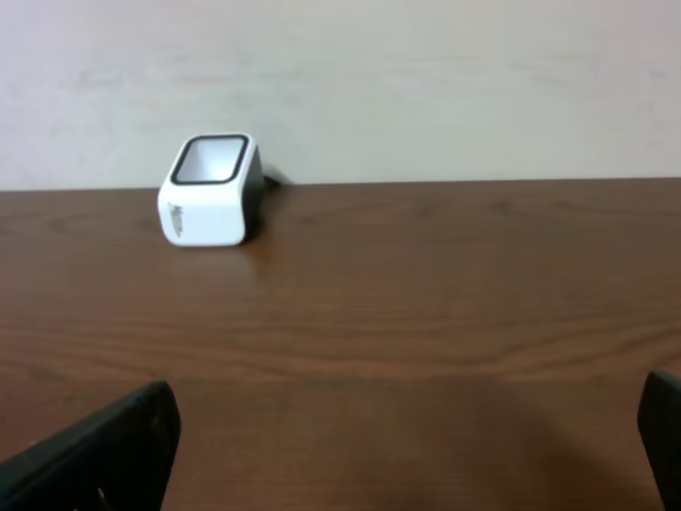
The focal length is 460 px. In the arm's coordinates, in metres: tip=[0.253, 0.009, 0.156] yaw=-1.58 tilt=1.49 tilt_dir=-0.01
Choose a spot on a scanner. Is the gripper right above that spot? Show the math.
Scanner: pixel (209, 192)
Going straight down, the gripper lands: below the image
Offset right in the image ≈ -0.195 m
Offset up in the image ≈ 0.359 m
Image right, in the arm's axes = (cos(yaw), sin(yaw)) = (cos(-1.58), sin(-1.58)) = (-0.009, -1.000)
Image up, in the arm's axes = (-sin(yaw), cos(yaw)) = (1.000, -0.009)
Move = offset right × image right + offset up × image up = -0.195 × (-0.009, -1.000) + 0.359 × (1.000, -0.009) = (0.361, 0.192) m
Target = tip + move = (0.253, 0.009) + (0.361, 0.192) = (0.614, 0.201) m
Length of the move = √(0.361² + 0.192²) = 0.409 m
Lined up (within 0.02 m)? 0.409 ≥ 0.02, so no
